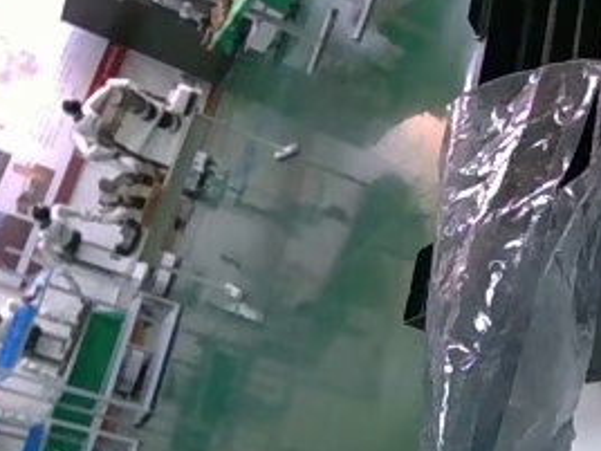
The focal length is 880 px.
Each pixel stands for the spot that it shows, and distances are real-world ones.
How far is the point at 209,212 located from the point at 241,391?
2861mm

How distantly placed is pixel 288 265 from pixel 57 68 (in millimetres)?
4515

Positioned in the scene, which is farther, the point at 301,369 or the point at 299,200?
the point at 299,200

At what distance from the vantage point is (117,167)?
516.9 centimetres

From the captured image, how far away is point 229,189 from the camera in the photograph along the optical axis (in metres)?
6.951

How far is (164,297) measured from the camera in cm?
741.8

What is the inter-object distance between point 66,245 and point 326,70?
2716 mm

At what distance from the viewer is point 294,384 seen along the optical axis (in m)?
3.978

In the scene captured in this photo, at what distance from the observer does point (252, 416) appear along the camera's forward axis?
442.7 cm

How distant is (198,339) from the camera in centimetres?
615.0

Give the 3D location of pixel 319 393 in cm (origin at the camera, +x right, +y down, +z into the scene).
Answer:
(8.4, 70.1, 366.4)

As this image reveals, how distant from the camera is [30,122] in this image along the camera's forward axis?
26.935 ft

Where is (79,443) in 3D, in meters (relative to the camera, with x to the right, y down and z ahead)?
(-1.554, 1.551, 6.422)

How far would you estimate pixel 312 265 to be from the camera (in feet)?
14.323

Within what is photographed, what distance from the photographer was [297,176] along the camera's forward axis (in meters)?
5.245

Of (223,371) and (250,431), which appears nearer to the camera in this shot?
(250,431)

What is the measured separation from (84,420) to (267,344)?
2433 mm

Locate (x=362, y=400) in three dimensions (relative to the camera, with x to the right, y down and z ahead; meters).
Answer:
(0.229, 0.641, 3.205)

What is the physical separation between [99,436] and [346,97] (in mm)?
3261

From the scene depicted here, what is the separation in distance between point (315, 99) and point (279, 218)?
784 millimetres
